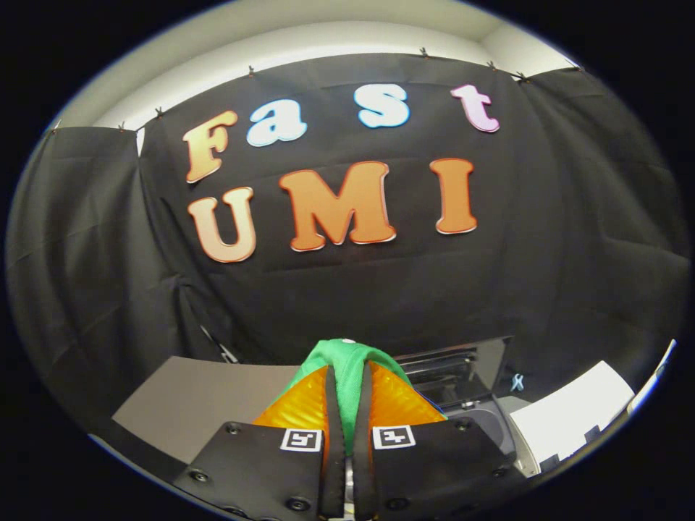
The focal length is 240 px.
Query: Estimate the distance between the camera and the small square black-and-white marker @ (x=301, y=439).
Result: It's 0.056 meters away.
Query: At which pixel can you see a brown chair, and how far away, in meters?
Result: This photo doesn't show any brown chair.
Query: Find the depth of the spot at pixel (x=366, y=223).
Result: The camera is 0.808 meters from the spot at pixel (x=366, y=223).
